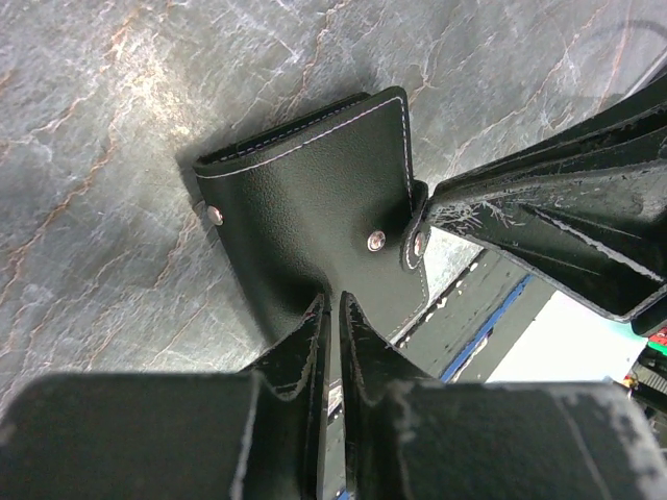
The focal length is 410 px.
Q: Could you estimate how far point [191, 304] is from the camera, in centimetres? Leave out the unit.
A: 13.8
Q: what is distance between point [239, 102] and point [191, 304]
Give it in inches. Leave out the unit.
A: 2.7
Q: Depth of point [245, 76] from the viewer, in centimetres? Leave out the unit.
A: 12.4
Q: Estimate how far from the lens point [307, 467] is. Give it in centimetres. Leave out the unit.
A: 6.3
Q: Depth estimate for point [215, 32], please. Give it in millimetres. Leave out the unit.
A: 115
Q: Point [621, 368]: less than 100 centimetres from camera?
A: Yes.
